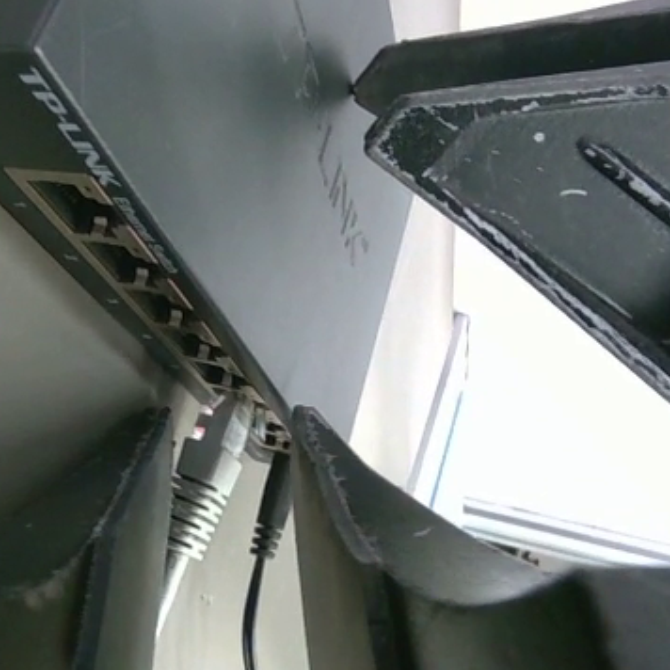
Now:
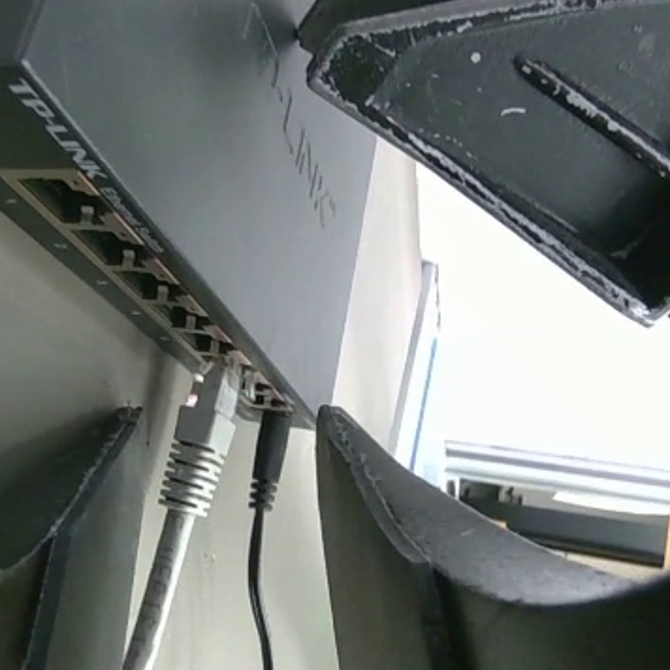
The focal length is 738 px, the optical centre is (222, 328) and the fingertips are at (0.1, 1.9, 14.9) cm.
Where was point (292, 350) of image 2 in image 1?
[309, 391]
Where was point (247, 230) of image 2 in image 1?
[272, 259]
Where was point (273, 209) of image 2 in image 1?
[302, 240]
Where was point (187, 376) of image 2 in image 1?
[195, 408]
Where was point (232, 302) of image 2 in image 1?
[247, 333]
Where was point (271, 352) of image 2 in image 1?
[286, 391]
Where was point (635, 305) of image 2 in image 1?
out of view
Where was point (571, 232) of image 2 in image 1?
[624, 317]
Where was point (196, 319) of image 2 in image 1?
[209, 348]
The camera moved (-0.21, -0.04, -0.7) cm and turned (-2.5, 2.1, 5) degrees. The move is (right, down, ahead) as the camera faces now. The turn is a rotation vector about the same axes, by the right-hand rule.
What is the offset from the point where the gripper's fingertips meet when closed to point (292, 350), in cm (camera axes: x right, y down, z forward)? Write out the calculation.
Same point in image 1: (309, 391)
Lens distortion: small
Corrected for the turn = (309, 391) rotated by (2.5, -2.1, -5) degrees = (285, 352)
Shift in x = 285 - 292 = -7 px, too small to triangulate
Depth ≈ 17.0 cm
Right of the camera = (x - centre x) · depth / focal length = (292 - 222) · 17.0 / 738 = 1.6 cm
Down from the camera = (y - centre y) · depth / focal length = (350 - 328) · 17.0 / 738 = 0.5 cm
Offset = (right, down, depth) - fingertips = (1.6, 0.5, 17.0) - (0.1, 1.9, 14.9) = (1.5, -1.4, 2.1) cm
Between the fingers? no
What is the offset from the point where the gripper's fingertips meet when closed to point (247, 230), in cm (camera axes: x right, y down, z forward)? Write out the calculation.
Same point in image 1: (272, 259)
Lens distortion: small
Corrected for the turn = (272, 259) rotated by (2.5, -2.1, -5) degrees = (237, 224)
Shift in x = 237 - 247 = -10 px
Pixels from centre = 237 - 222 = 15 px
Depth = (focal length · move right - pixels from centre · move ahead) / shift = (738 · (-0.21) - 15 · (-0.7)) / (-10) = (-154.98 - (-10.5)) / (-10) = -144.48 / (-10) = 14.4 cm
Right of the camera = (x - centre x) · depth / focal length = (247 - 222) · 14.4 / 738 = 0.5 cm
Down from the camera = (y - centre y) · depth / focal length = (230 - 328) · 14.4 / 738 = -1.9 cm
Offset = (right, down, depth) - fingertips = (0.5, -1.9, 14.4) - (0.1, 1.9, 14.9) = (0.4, -3.8, -0.5) cm
Between the fingers? no
